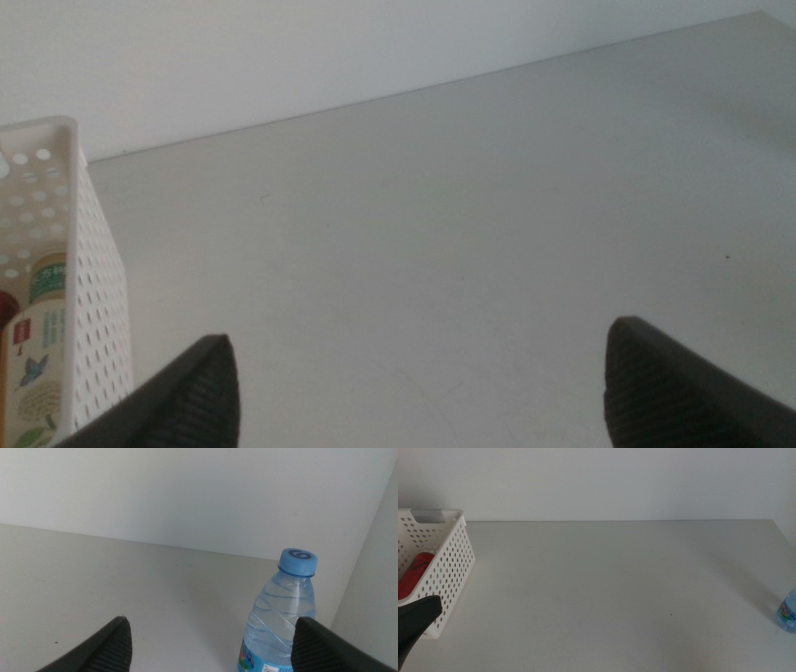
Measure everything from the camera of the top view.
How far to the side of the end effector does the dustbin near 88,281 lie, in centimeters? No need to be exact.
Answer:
19 cm to the left
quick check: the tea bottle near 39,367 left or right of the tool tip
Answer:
left
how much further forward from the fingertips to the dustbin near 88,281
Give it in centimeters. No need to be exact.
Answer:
21 cm
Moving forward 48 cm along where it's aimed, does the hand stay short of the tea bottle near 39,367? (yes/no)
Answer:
no
